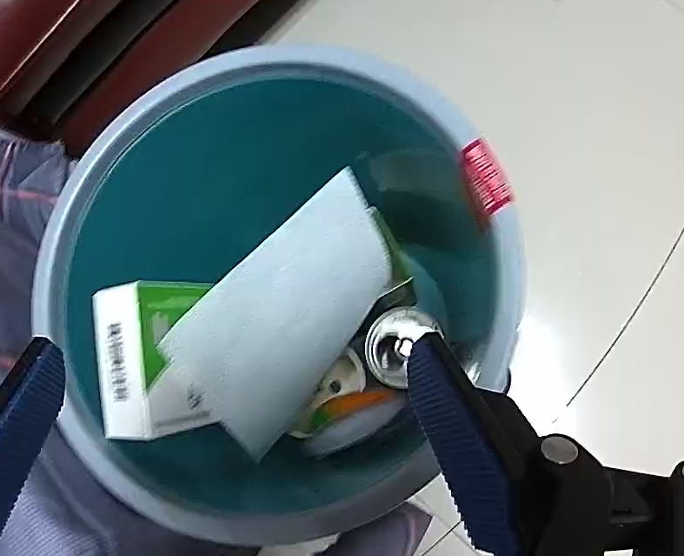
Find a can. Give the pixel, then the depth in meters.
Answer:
[388, 337], 0.339 meters

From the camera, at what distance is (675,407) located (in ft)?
1.804

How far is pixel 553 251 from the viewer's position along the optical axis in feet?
2.054

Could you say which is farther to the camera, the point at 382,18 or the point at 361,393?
the point at 382,18

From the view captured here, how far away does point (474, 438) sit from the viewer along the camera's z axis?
3.43 inches

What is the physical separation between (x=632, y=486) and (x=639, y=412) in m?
0.589

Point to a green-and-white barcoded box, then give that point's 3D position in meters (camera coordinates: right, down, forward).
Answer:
(132, 350), at (-0.093, 0.034, 0.226)

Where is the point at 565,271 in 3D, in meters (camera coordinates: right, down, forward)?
(0.276, 0.000, 0.617)

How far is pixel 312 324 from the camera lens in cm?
28.2

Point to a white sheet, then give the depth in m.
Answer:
[288, 306], 0.269 m

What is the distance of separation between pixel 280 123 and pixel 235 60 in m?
0.048

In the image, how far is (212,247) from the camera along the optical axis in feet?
1.152

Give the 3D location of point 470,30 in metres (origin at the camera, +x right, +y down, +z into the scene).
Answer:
(0.203, -0.351, 0.713)

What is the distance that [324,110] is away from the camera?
0.906 ft

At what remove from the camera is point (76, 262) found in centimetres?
26.0

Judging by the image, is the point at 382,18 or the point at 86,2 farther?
the point at 382,18

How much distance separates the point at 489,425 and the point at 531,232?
592 millimetres

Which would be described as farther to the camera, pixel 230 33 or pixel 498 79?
pixel 230 33

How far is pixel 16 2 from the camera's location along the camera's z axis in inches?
15.29

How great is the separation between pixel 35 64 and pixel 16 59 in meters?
0.024
